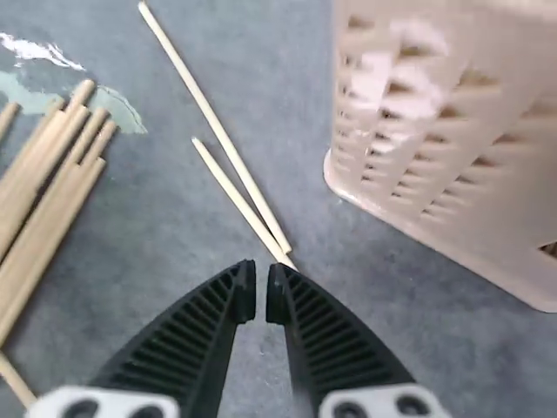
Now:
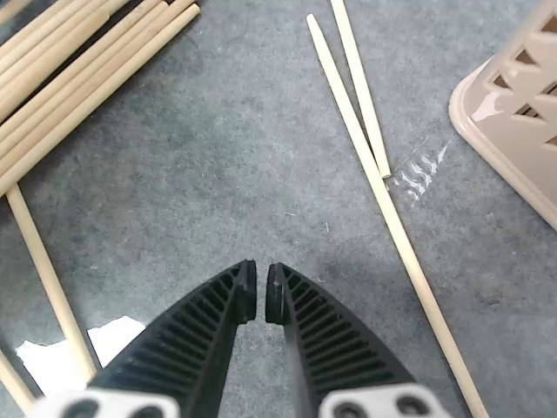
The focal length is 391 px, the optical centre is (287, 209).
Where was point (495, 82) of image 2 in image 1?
[337, 160]
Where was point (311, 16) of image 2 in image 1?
[194, 137]
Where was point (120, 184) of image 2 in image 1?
[82, 325]
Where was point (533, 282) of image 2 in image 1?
[432, 299]
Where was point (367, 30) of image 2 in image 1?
[244, 132]
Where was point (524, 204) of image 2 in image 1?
[407, 235]
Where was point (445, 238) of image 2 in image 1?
[351, 284]
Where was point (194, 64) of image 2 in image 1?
[115, 206]
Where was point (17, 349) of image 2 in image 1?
out of view
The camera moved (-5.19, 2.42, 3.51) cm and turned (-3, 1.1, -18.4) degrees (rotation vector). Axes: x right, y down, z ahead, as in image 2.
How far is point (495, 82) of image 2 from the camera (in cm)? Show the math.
Match in image 1: (337, 160)
Lens distortion: small
With the camera's turn undone = (337, 160) rotated by (3, -1.1, 18.4) degrees = (346, 157)
Disparity in x = 346 − 495 = -149 px
Pixels from centre = 346 − 287 = 59 px
Depth = (focal length × move right − pixels from centre × move ahead) / disparity = (391 × (-5.19) − 59 × 3.51) / (-149) = (-2029.29 − 207.09) / (-149) = -2236.38 / (-149) = 15.0 cm
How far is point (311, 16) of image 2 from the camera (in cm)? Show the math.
Match in image 1: (194, 137)
Lens distortion: small
With the camera's turn undone = (194, 137) rotated by (3, -1.1, 18.4) degrees = (216, 88)
Disparity in x = 216 − 311 = -95 px
Pixels from centre = 216 − 287 = -71 px
Depth = (focal length × move right − pixels from centre × move ahead) / disparity = (391 × (-5.19) − (-71) × 3.51) / (-95) = (-2029.29 − (-249.21)) / (-95) = -1780.08 / (-95) = 18.7 cm
